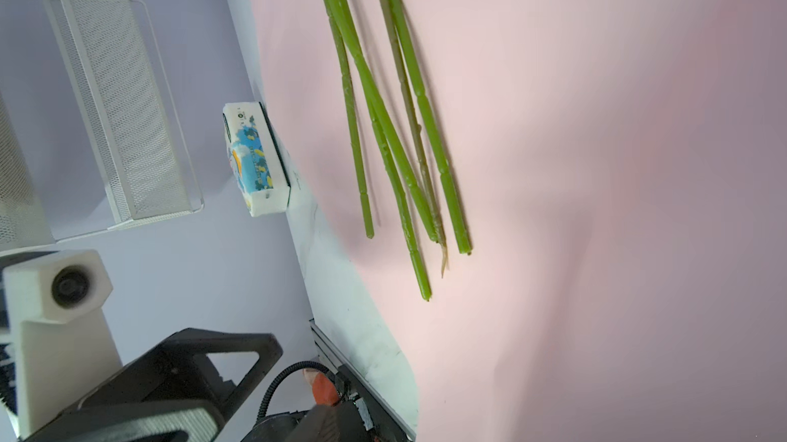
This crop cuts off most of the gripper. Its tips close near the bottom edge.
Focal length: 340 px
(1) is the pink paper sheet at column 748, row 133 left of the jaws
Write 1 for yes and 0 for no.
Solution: 0
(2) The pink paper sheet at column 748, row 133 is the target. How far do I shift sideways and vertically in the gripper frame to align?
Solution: right by 66 mm / up by 72 mm
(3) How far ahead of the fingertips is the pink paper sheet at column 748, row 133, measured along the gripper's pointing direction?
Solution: about 6 mm
